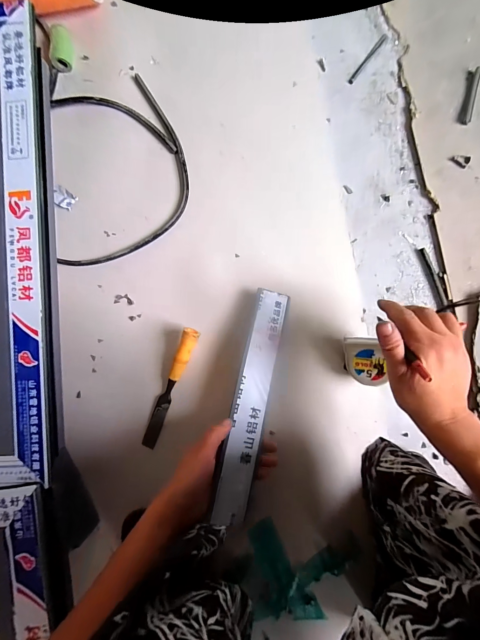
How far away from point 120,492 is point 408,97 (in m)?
0.770

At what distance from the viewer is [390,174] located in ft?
1.567

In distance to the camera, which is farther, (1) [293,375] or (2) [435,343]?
(1) [293,375]

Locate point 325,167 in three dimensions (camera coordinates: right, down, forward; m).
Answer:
(0.135, -0.239, 0.484)

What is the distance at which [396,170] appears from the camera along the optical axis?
18.76 inches

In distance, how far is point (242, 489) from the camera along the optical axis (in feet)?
1.291

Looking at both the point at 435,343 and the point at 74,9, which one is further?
the point at 74,9

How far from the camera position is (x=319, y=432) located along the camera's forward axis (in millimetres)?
470

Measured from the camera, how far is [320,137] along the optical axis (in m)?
0.483

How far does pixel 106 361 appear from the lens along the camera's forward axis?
49.3cm

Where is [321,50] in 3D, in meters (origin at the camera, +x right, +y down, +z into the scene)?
(0.129, -0.429, 0.489)

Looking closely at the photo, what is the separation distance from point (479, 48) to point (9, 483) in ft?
2.892

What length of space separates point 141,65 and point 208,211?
0.874ft

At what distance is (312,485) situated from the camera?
0.463m

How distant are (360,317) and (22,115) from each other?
50.8cm

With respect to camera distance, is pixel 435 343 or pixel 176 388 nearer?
pixel 435 343

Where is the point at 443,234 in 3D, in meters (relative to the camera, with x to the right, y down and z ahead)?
(0.306, -0.128, 0.463)

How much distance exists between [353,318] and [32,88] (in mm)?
508

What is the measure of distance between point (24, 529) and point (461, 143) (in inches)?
30.24

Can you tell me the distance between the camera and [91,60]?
0.501 m

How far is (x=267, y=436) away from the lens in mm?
461
